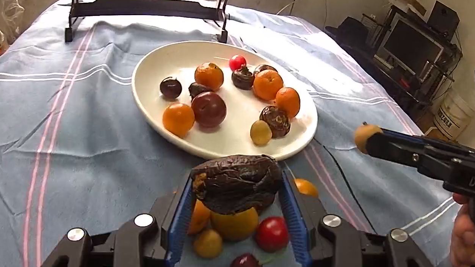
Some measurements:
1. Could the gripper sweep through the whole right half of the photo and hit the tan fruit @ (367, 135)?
Yes
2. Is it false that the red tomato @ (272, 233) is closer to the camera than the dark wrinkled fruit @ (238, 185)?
Yes
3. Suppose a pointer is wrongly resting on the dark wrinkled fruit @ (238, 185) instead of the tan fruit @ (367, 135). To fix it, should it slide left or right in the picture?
Right
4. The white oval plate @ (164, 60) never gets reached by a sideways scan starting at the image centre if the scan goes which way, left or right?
Right
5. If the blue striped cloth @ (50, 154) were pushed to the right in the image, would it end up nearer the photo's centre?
Yes
